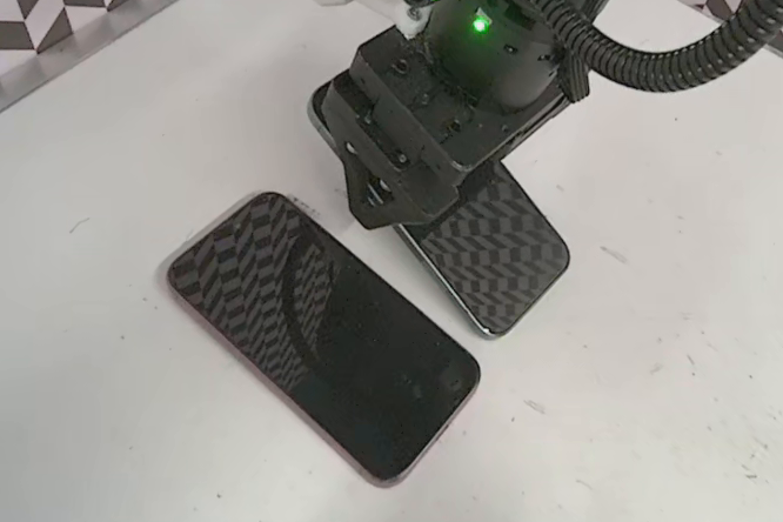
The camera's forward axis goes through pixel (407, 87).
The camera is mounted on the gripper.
Roughly where is the phone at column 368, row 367 relative to the camera, in m? Use x right, y down, z forward for the axes and give x, y, z. Answer: [-0.058, 0.091, 0.365]
